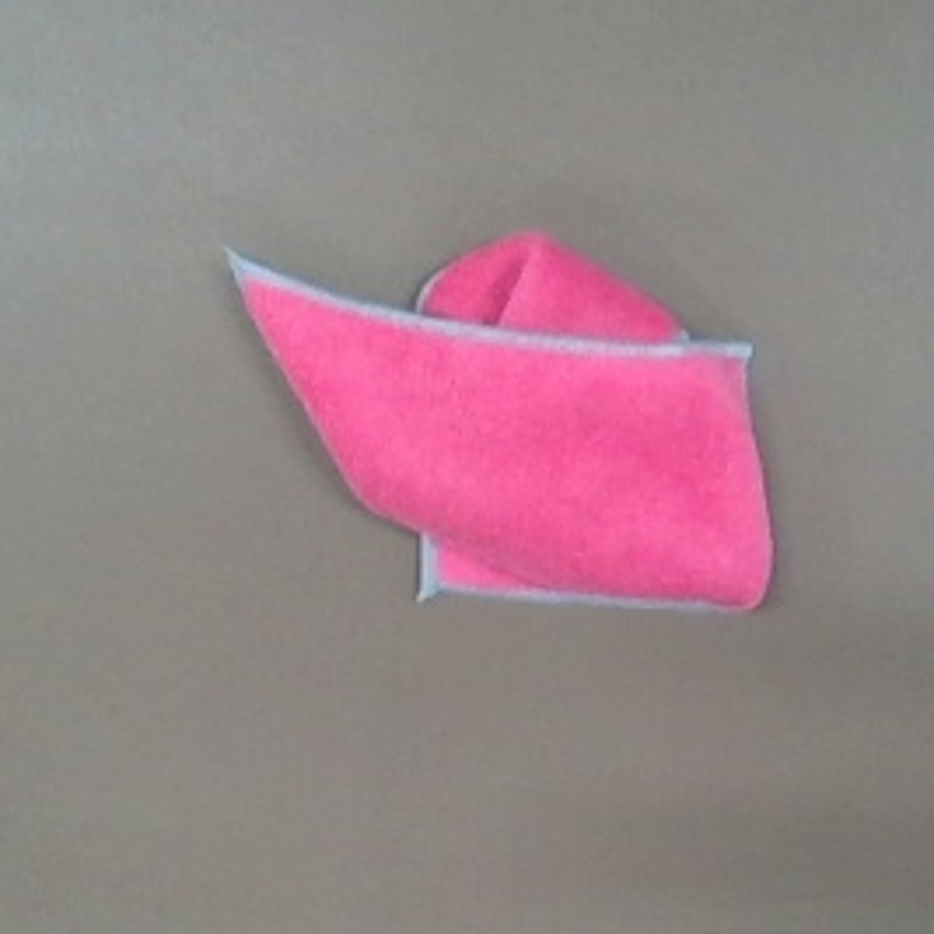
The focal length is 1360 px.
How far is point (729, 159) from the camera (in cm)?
51.3
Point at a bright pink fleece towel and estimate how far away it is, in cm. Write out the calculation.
Location: (533, 418)
Edges: (328, 445), (746, 411)
Size in pixels = sqrt((746 - 328)^2 + (445 - 411)^2) = 419 px
True size: about 15.9 cm
Depth = focal length * true size / size in pixels = 1360 * 15.9 / 419 = 51.6 cm
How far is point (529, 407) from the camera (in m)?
0.502
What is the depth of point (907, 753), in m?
0.564
